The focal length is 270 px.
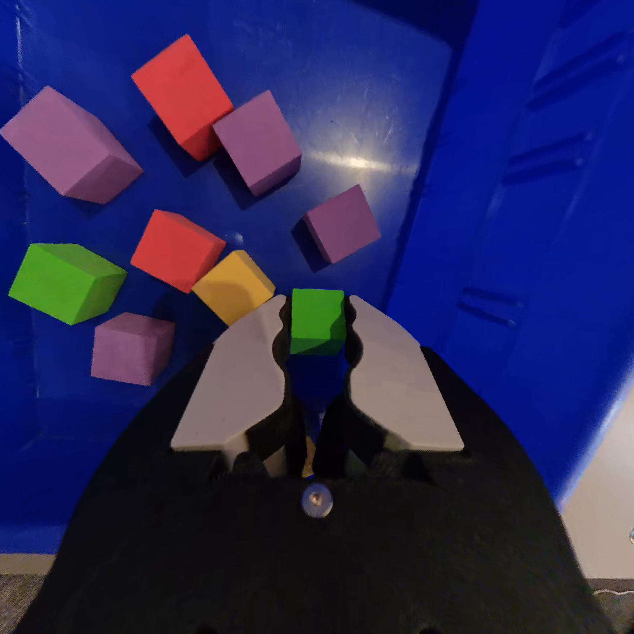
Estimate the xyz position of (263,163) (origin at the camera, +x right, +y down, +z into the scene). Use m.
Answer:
(-0.022, -0.061, 0.106)

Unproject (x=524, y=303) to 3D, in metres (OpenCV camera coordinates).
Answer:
(0.064, -0.004, 0.082)

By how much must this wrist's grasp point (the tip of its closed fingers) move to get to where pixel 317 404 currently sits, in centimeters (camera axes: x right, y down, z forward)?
(0.1, 6.4, 2.4)

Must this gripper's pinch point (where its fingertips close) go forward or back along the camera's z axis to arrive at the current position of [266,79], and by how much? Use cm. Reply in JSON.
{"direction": "back", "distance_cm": 2.5}

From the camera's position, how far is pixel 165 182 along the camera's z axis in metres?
0.126

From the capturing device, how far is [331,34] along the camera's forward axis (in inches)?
4.65

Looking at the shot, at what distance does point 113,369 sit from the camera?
0.398ft

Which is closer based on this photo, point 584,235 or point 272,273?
point 584,235

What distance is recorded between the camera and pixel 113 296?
0.132 meters

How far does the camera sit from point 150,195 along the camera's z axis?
126 mm

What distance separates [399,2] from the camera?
11.8cm

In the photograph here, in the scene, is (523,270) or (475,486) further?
(523,270)

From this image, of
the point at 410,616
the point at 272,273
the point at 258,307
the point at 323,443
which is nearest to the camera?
the point at 410,616

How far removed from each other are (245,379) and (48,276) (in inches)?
3.86

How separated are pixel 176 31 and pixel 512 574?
7.71 inches

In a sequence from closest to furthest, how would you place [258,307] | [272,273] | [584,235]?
[584,235] < [258,307] < [272,273]

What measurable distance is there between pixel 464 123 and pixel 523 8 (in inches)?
1.38

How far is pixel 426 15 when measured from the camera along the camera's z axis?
120 mm

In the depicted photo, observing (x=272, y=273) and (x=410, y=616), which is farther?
(x=272, y=273)

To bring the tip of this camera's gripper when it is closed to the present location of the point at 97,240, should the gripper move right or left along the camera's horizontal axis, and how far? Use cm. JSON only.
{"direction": "left", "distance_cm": 10.6}

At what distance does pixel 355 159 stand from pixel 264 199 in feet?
0.164

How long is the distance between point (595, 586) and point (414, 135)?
2.600 m

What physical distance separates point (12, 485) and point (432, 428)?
193 mm

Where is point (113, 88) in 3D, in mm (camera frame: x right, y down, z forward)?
(-87, -98, 114)

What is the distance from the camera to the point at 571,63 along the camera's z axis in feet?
0.257

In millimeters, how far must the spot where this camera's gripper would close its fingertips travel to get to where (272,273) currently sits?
28

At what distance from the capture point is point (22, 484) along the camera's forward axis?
0.129 m
